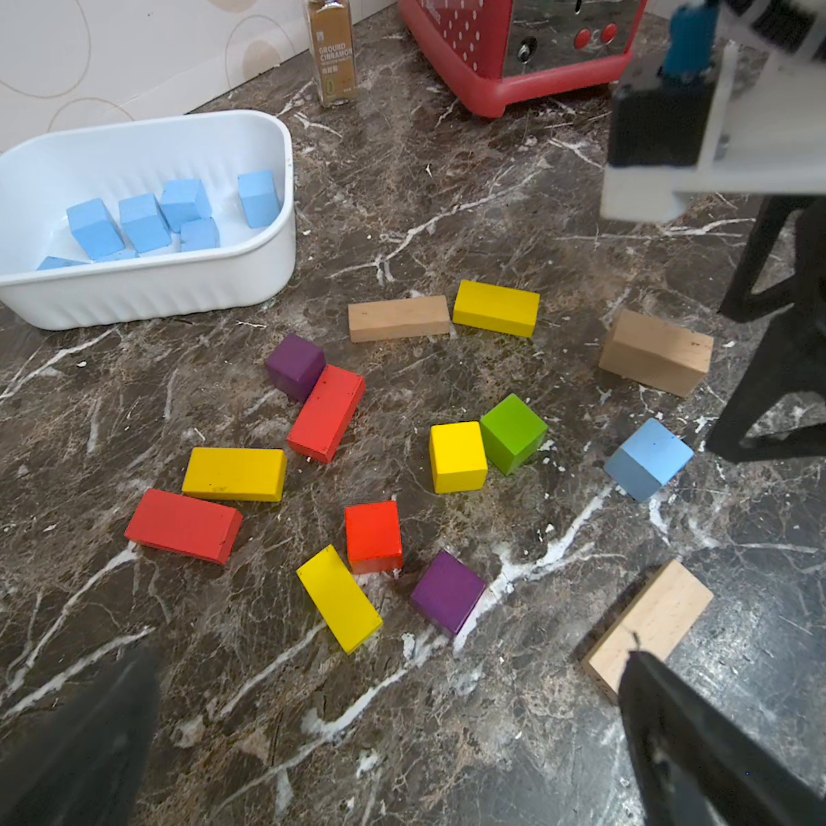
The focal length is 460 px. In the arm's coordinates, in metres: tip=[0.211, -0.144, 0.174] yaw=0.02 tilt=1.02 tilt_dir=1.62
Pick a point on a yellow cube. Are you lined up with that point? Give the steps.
Yellow cube: at (457, 440)
Going straight down, the gripper lands at: (409, 695)
Offset right in the image ≈ 0.032 m
Offset up in the image ≈ 0.123 m
Image right, in the arm's axes = (cos(yaw), sin(yaw)) = (cos(0.02), sin(0.02)) = (1.000, 0.020)
Image up, in the arm's axes = (-sin(yaw), cos(yaw)) = (-0.020, 1.000)
Move = offset right * image right + offset up * image up = 0.032 * (1.000, 0.020) + 0.123 * (-0.020, 1.000) = (0.030, 0.124) m
Target = tip + move = (0.211, -0.144) + (0.030, 0.124) = (0.241, -0.020) m
Length of the move = sqrt(0.030^2 + 0.124^2) = 0.128 m
Lined up (within 0.02 m)? 0.128 >= 0.02, so no
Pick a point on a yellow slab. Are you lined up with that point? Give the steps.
Yellow slab: at (351, 617)
Going straight down, the gripper lands at: (409, 695)
Offset right in the image ≈ -0.030 m
Offset up in the image ≈ 0.035 m
Image right, in the arm's axes = (cos(yaw), sin(yaw)) = (cos(0.02), sin(0.02)) = (1.000, 0.020)
Image up, in the arm's axes = (-sin(yaw), cos(yaw)) = (-0.020, 1.000)
Move = offset right * image right + offset up * image up = -0.030 * (1.000, 0.020) + 0.035 * (-0.020, 1.000) = (-0.031, 0.034) m
Target = tip + move = (0.211, -0.144) + (-0.031, 0.034) = (0.180, -0.110) m
Length of the move = sqrt((-0.031)^2 + 0.034^2) = 0.046 m
Lined up (within 0.02 m)? 0.046 >= 0.02, so no
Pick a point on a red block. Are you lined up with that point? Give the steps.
Red block: at (177, 523)
Going straight down, the gripper lands at: (409, 695)
Offset right in the image ≈ -0.135 m
Offset up in the image ≈ 0.085 m
Image right, in the arm's axes = (cos(yaw), sin(yaw)) = (cos(0.02), sin(0.02)) = (1.000, 0.020)
Image up, in the arm's axes = (-sin(yaw), cos(yaw)) = (-0.020, 1.000)
Move = offset right * image right + offset up * image up = -0.135 * (1.000, 0.020) + 0.085 * (-0.020, 1.000) = (-0.137, 0.082) m
Target = tip + move = (0.211, -0.144) + (-0.137, 0.082) = (0.074, -0.062) m
Length of the move = sqrt((-0.137)^2 + 0.082^2) = 0.160 m
Lined up (within 0.02 m)? 0.160 >= 0.02, so no
